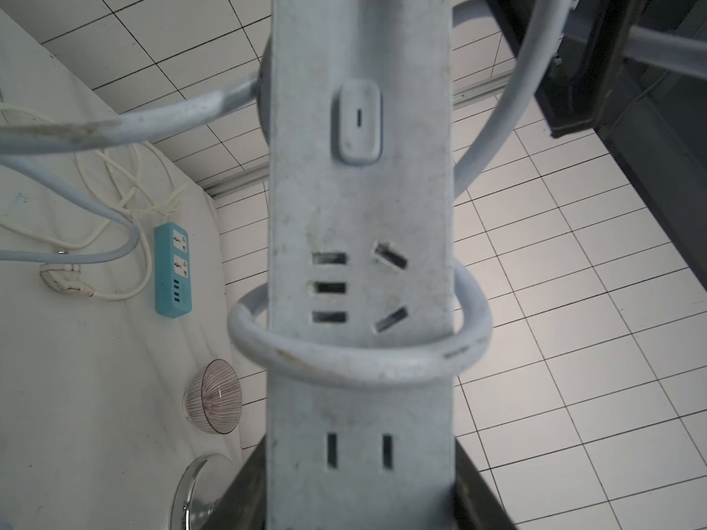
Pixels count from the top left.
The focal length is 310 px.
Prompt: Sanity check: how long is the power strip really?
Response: 16 cm

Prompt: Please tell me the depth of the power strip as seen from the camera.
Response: 54 cm

